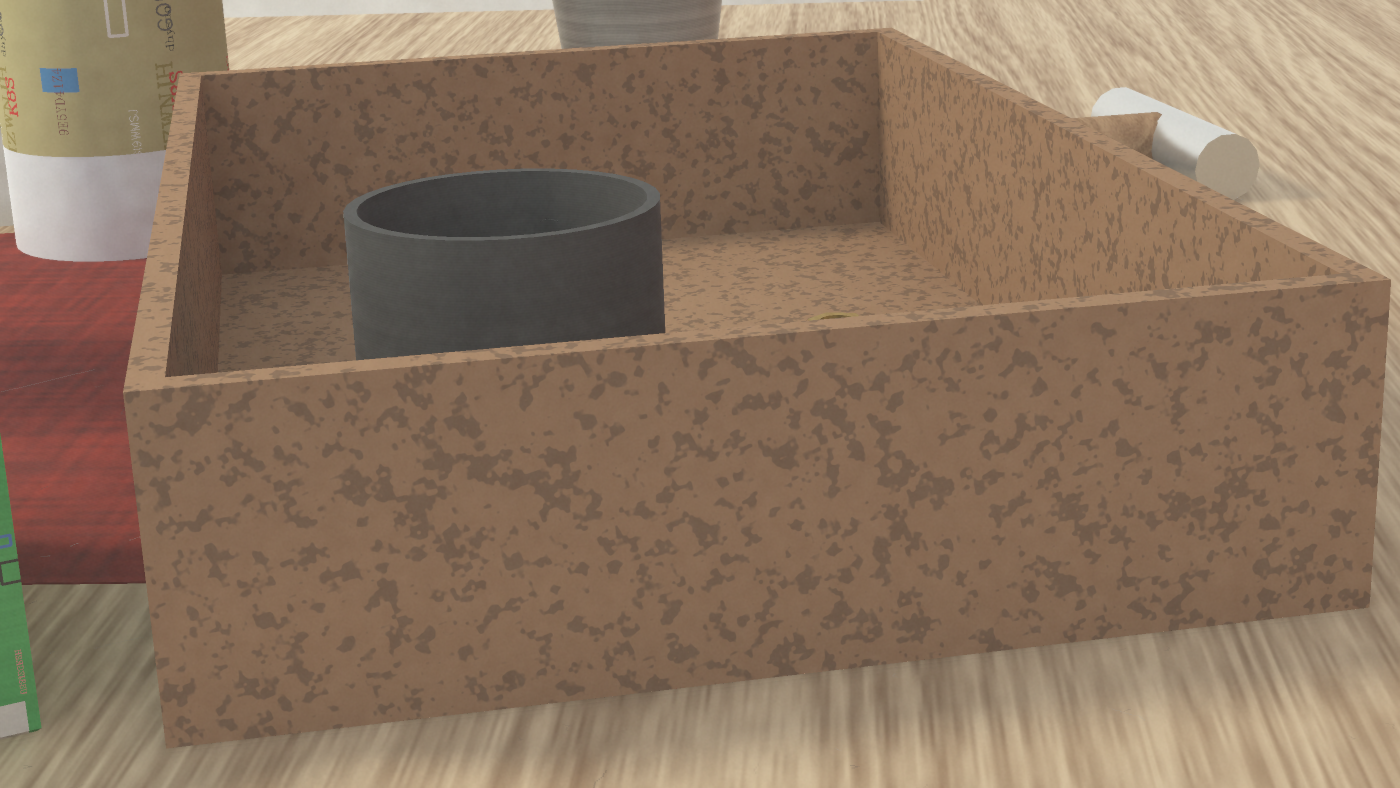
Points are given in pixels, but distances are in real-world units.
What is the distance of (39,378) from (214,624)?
0.913 ft

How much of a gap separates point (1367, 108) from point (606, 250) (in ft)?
2.120

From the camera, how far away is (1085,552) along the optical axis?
46.5cm

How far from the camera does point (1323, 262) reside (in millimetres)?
474

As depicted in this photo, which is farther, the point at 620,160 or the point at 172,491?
the point at 620,160

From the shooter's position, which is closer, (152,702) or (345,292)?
(152,702)

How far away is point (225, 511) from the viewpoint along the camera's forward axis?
425 mm

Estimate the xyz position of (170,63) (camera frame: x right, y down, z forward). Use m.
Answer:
(-0.197, -0.123, 0.812)

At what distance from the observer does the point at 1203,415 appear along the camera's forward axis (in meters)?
0.460

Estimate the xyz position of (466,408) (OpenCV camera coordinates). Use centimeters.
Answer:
(-4.6, 0.3, 42.8)

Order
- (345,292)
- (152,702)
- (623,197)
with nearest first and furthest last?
1. (152,702)
2. (623,197)
3. (345,292)

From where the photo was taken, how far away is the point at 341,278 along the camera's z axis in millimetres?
775

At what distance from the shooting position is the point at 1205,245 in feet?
1.749

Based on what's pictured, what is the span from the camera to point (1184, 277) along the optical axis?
54.8 cm

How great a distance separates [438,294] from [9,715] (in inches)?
4.91

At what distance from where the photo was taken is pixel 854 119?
815 millimetres

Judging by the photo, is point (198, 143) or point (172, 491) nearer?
point (172, 491)

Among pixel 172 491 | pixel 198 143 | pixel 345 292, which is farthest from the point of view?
pixel 345 292

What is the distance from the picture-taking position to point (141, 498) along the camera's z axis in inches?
16.57

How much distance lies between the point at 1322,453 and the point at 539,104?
0.392m

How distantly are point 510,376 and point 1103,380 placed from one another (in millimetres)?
124

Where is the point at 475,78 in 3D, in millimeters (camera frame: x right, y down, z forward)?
(-80, -113, 783)

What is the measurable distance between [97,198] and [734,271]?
244mm
